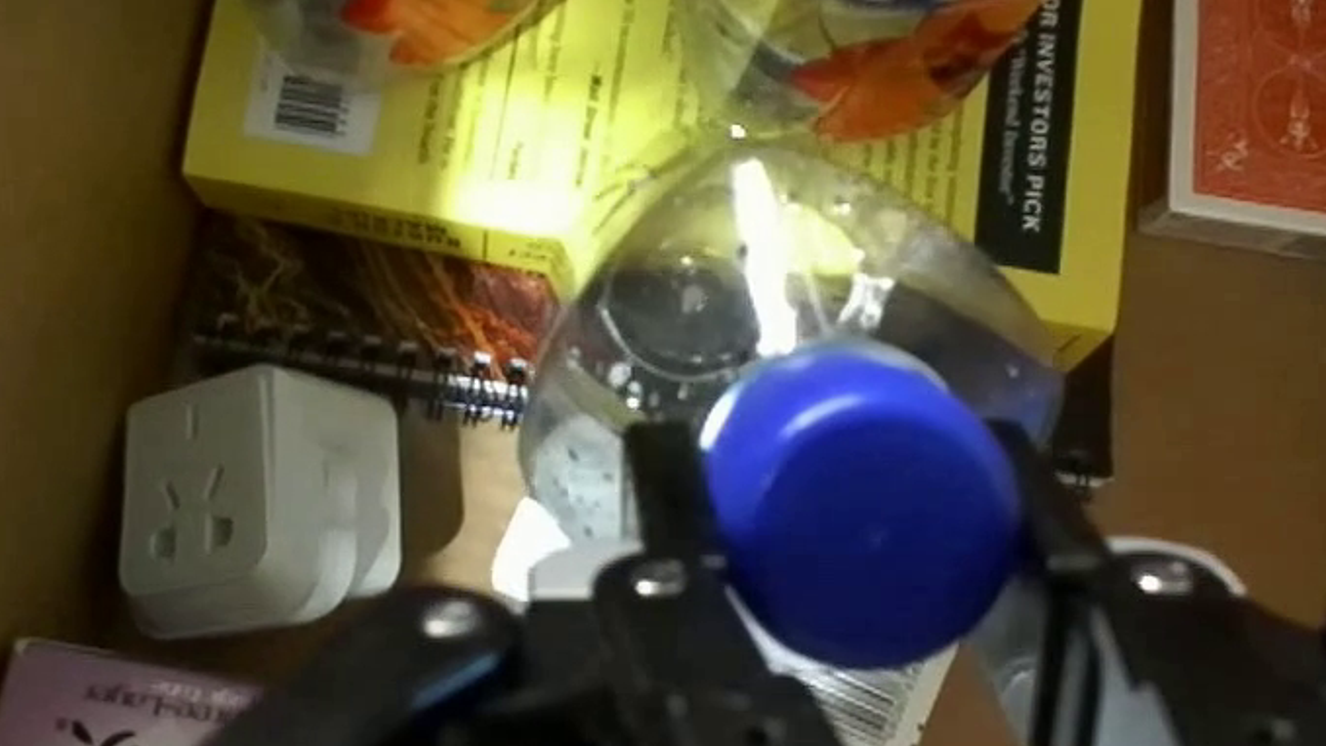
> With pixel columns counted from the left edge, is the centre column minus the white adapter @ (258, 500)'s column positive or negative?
Positive
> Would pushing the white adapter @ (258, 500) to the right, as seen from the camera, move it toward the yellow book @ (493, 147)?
Yes
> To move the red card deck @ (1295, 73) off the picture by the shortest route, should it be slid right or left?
Right
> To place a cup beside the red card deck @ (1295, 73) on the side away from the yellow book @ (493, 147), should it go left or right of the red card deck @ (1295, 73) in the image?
Right
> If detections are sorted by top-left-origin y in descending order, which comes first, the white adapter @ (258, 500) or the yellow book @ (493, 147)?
The white adapter
